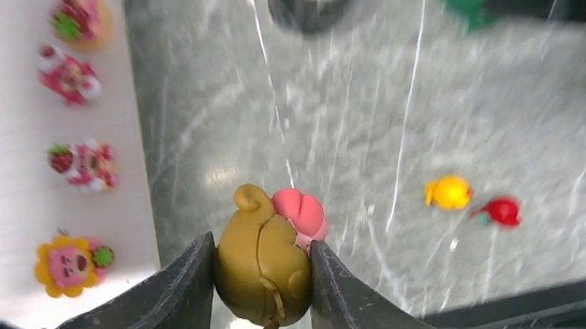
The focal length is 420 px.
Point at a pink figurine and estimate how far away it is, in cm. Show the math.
Location: (85, 164)
Opposite edges: (79, 144), (86, 193)
Span in pixels = √((86 - 79)² + (193 - 144)²) = 49 px
True span ≈ 4.7 cm
Depth = focal length · true span / span in pixels = 420 · 4.7 / 49 = 40.3 cm
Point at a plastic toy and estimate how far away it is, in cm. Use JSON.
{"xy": [264, 284], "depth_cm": 12.3}
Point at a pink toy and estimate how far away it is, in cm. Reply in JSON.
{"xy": [297, 207], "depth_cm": 16.0}
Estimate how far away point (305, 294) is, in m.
0.129
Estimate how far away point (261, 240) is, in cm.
13.2
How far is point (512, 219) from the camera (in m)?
0.454
